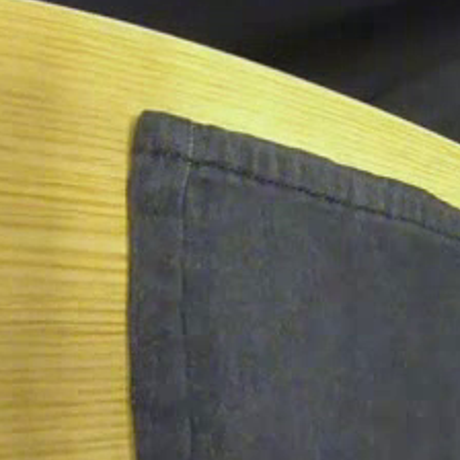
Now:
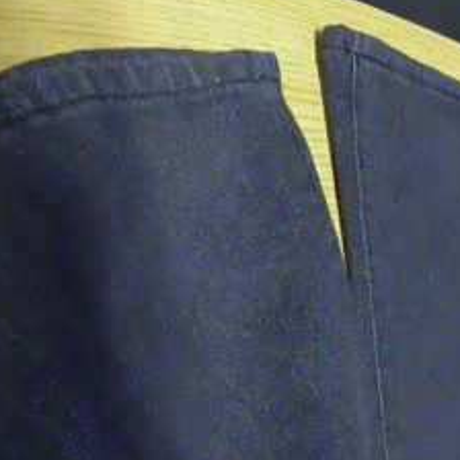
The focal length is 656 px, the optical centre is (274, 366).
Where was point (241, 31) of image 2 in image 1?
out of view
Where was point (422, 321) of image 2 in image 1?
out of view
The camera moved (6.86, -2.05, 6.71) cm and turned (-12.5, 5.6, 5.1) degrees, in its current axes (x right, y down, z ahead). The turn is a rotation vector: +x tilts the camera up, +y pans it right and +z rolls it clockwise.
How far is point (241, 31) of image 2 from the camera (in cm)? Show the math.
In image 1: out of view, so can't triangulate
Depth by eye ~ 21.8 cm
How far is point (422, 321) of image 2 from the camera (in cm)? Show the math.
In image 1: out of view, so can't triangulate
Depth by eye ~ 29.8 cm
